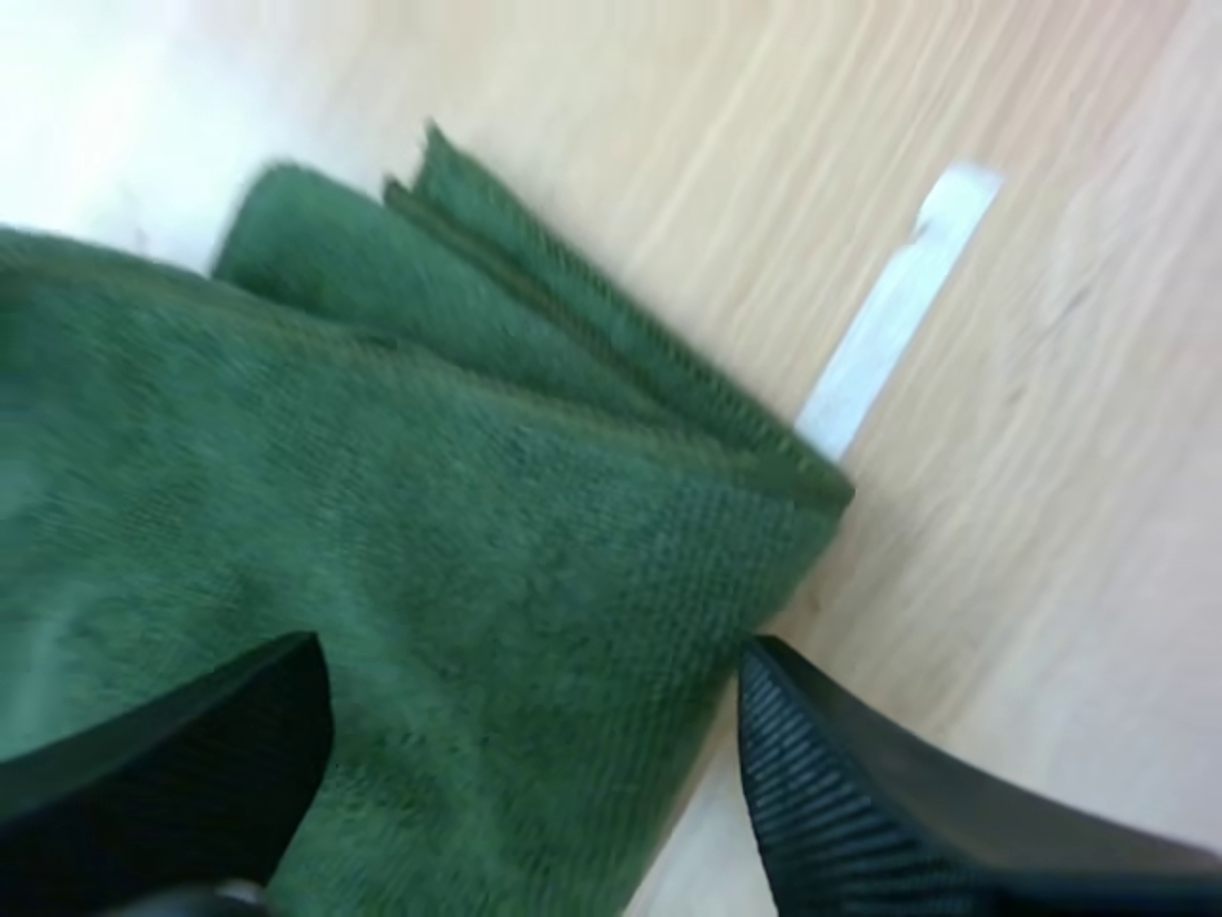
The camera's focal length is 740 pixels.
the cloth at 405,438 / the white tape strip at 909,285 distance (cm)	9
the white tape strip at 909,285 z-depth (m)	0.12
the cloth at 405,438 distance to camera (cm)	13
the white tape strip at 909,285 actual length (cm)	5
